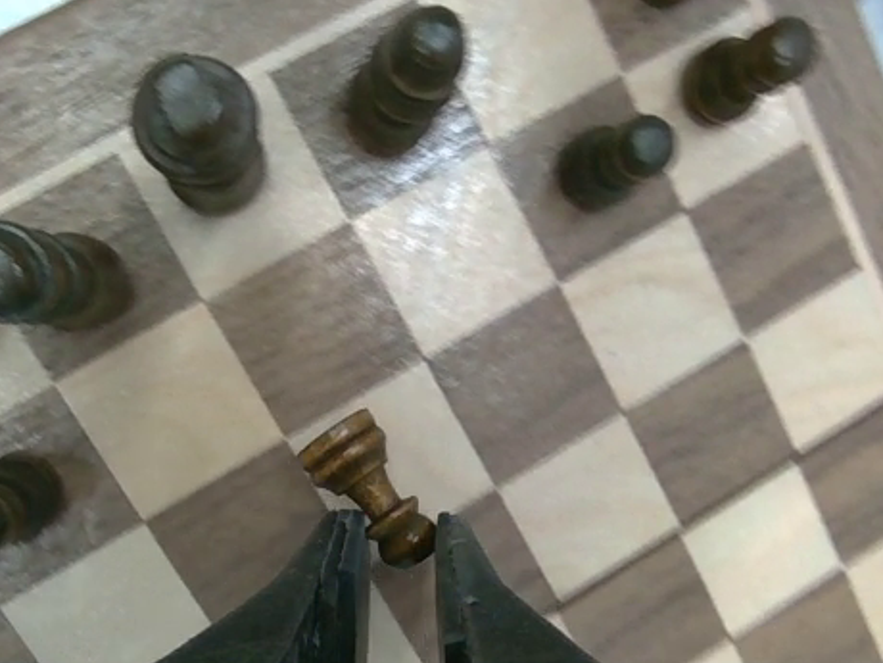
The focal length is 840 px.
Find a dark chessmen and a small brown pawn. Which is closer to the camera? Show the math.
Dark chessmen: pixel (192, 120), depth ~ 9.9 cm
Small brown pawn: pixel (367, 483), depth ~ 14.1 cm
Depths: 9.9 < 14.1
Closer: dark chessmen
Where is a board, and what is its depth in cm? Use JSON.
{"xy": [613, 352], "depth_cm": 16.9}
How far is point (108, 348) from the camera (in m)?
0.151
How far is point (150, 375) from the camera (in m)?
0.153
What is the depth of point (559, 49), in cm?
15.9
